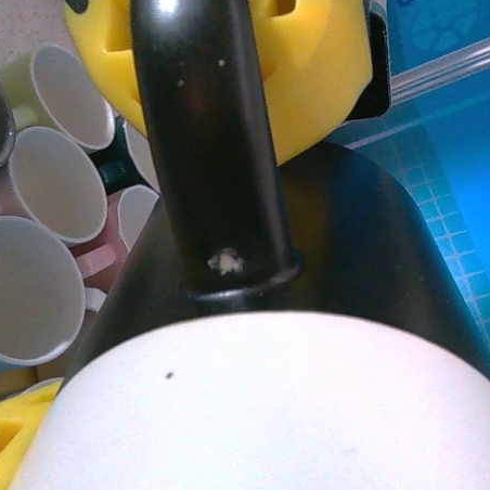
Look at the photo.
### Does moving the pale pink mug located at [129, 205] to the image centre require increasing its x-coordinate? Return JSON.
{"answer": "yes"}

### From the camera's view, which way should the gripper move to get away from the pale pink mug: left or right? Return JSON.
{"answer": "right"}

